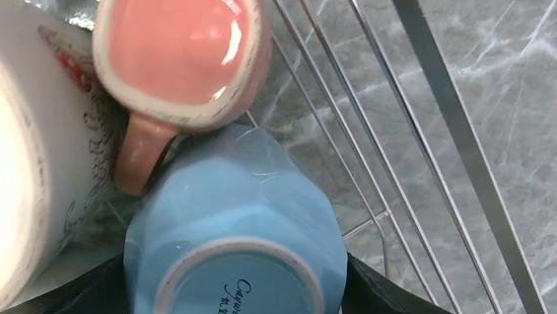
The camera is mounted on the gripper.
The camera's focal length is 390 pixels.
If I'm looking into the lens and want the light blue mug near (236, 256) moved next to the white mug near (26, 128), do I move it to my left or right?
Answer: Right
Suppose a light puff of air blows the light blue mug near (236, 256) slightly toward the camera's right. Do the light blue mug near (236, 256) and the white mug near (26, 128) end up closer together or further apart?
Answer: Further apart
If you rotated this photo by 180 degrees, would the white mug near (26, 128) be the higher of the two, compared with the light blue mug near (236, 256)?
Answer: No
